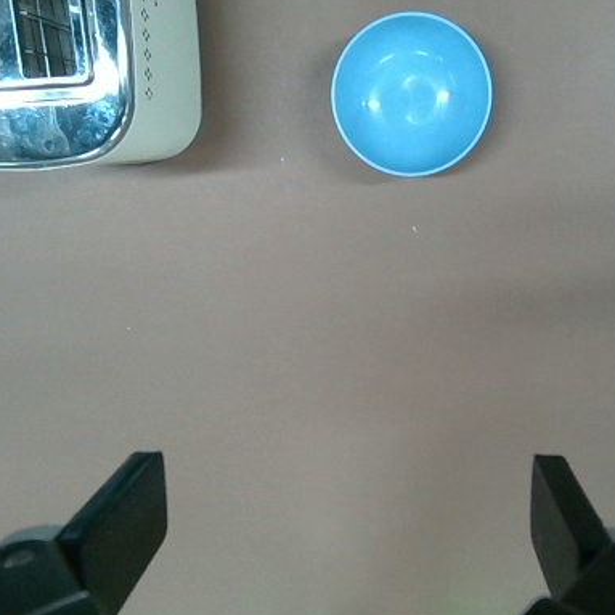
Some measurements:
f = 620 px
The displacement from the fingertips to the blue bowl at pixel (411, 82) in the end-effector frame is three centimetres to the right, eighteen centimetres up and forty-one centimetres forward.
